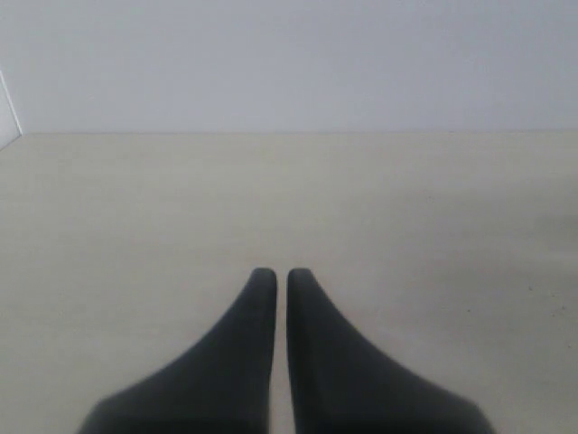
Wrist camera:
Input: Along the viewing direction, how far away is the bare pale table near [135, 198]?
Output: ~52.7 cm.
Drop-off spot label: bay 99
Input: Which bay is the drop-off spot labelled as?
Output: The drop-off spot is labelled bay 99.
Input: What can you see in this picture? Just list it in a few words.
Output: Pale flat surface, pale wall, dark gripper fingers
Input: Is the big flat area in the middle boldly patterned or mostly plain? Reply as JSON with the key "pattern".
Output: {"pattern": "mostly plain"}
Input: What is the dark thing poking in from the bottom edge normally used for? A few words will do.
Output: Gripping and picking things up
